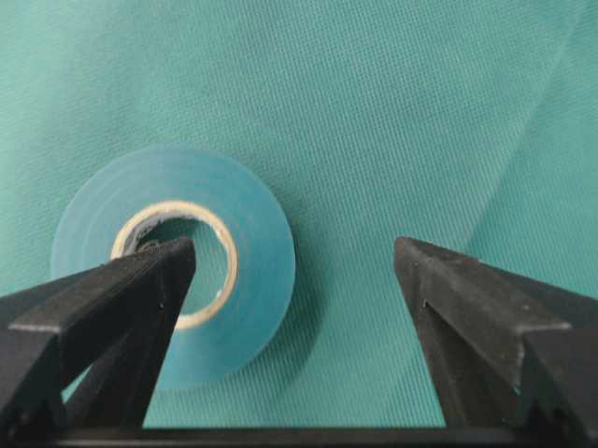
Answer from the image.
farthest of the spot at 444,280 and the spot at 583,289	the spot at 583,289
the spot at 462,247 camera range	0.202 m
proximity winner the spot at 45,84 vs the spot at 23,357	the spot at 23,357
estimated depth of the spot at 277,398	0.195 m
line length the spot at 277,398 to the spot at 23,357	0.124 m
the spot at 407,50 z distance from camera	0.208 m
